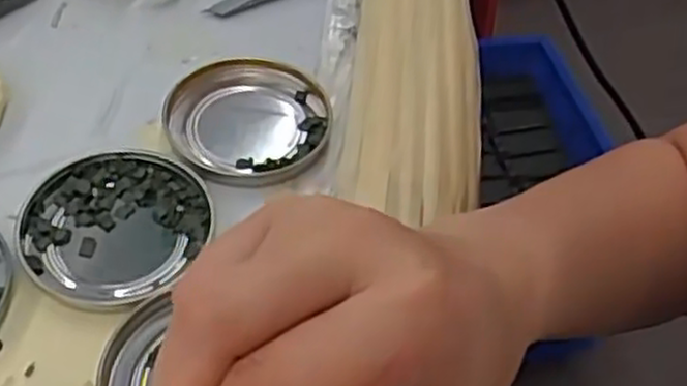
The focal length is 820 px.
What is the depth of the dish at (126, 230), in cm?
34.8
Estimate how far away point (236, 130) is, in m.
0.391
